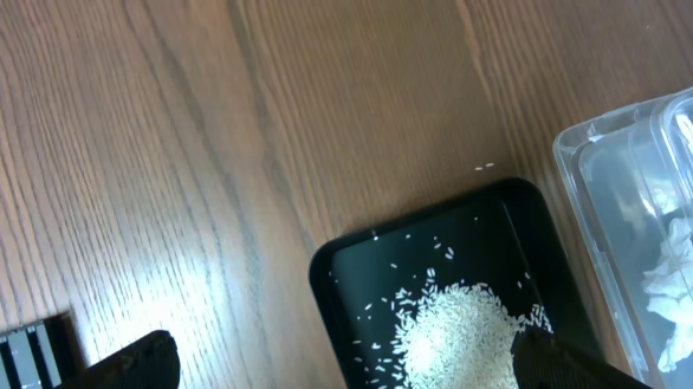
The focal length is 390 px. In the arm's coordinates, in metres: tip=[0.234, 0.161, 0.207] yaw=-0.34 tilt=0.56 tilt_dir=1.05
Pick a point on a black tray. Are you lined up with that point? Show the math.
Black tray: at (491, 224)
Going straight down, the gripper lands at: (312, 280)
Error right in the image ~ 0.149 m
Error up in the image ~ 0.046 m
Image right, in the arm's axes = (cos(yaw), sin(yaw)) = (cos(-0.34), sin(-0.34)) = (0.943, -0.333)
Image up, in the arm's axes = (-sin(yaw), cos(yaw)) = (0.333, 0.943)
Move = error right * image right + error up * image up = 0.149 * (0.943, -0.333) + 0.046 * (0.333, 0.943) = (0.156, -0.006) m
Goal = tip + move = (0.234, 0.161) + (0.156, -0.006) = (0.390, 0.155) m
Length of the move = sqrt(0.156**2 + (-0.006)**2) = 0.156 m
Lined up (within 0.02 m)? 0.156 >= 0.02, so no
